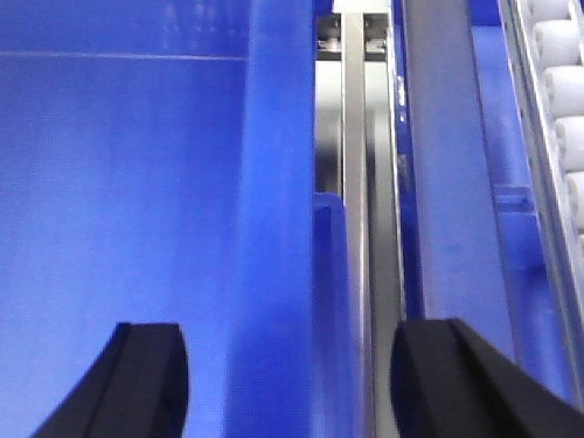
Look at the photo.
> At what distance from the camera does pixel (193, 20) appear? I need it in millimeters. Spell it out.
two hundred ninety-five millimetres
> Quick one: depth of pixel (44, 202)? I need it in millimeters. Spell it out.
two hundred ninety-seven millimetres
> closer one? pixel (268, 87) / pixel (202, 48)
pixel (268, 87)
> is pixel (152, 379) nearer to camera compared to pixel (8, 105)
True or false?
true
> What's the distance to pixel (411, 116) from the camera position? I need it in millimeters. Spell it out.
two hundred ninety-two millimetres
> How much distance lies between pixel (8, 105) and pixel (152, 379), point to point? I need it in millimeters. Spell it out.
two hundred seventy-seven millimetres
